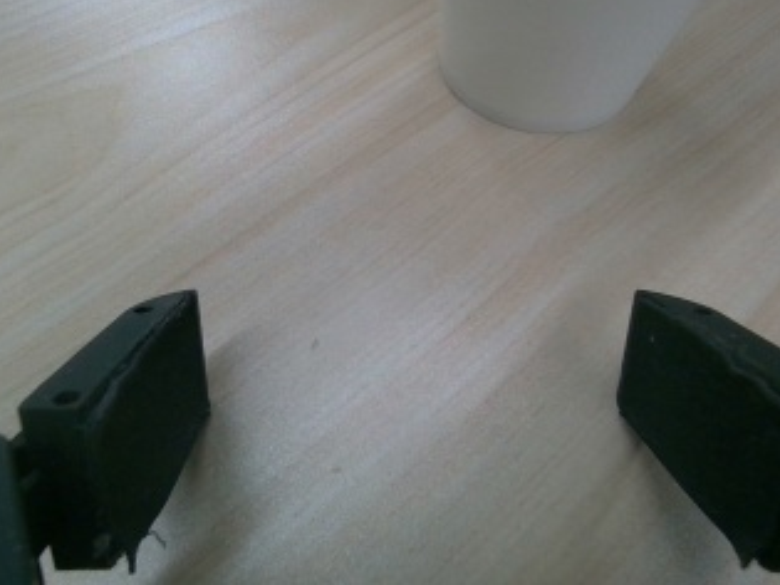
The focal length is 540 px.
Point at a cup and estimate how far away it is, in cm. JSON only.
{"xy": [550, 53], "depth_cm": 11.7}
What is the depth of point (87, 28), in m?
0.157
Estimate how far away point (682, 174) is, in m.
0.131
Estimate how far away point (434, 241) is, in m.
0.122
